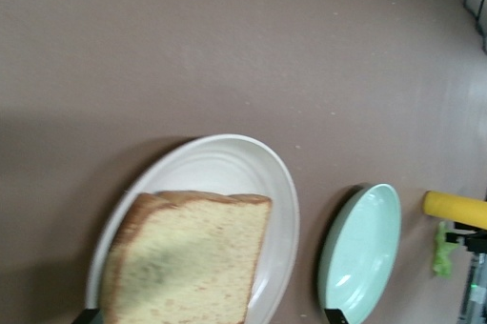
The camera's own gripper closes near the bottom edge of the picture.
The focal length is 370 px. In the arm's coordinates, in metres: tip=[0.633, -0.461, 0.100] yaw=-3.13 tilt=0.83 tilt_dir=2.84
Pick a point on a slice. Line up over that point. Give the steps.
Slice: pixel (188, 267)
Where the gripper would land: (121, 254)
Gap right in the image: about 0.052 m
Gap up in the image: about -0.036 m
Image right, in the arm's axes = (cos(yaw), sin(yaw)) = (cos(-3.13), sin(-3.13)) = (-1.000, -0.012)
Image up, in the arm's axes = (-sin(yaw), cos(yaw)) = (0.012, -1.000)
Move = gap right * image right + gap up * image up = 0.052 * (-1.000, -0.012) + (-0.036) * (0.012, -1.000) = (-0.052, 0.035) m
Goal = tip + move = (0.633, -0.461) + (-0.052, 0.035) = (0.581, -0.426) m
Distance to move = sqrt((-0.052)^2 + 0.035^2) = 0.063 m
Lined up already (within 0.02 m)? 0.063 >= 0.02, so no
